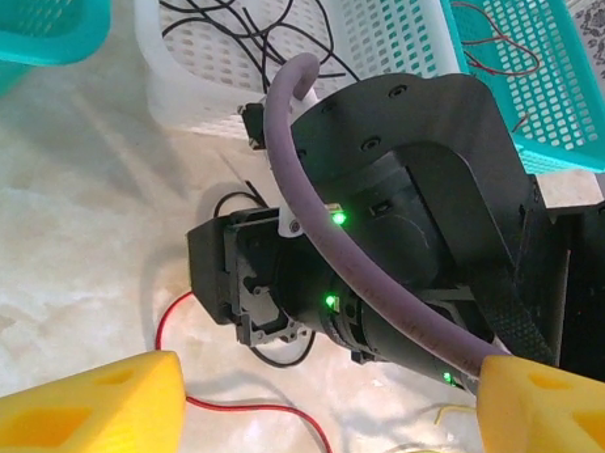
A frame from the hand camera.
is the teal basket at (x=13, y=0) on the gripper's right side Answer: no
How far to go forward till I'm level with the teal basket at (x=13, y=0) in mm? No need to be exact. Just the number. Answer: 283
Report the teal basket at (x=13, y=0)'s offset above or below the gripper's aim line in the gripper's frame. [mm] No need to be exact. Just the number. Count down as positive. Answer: -38
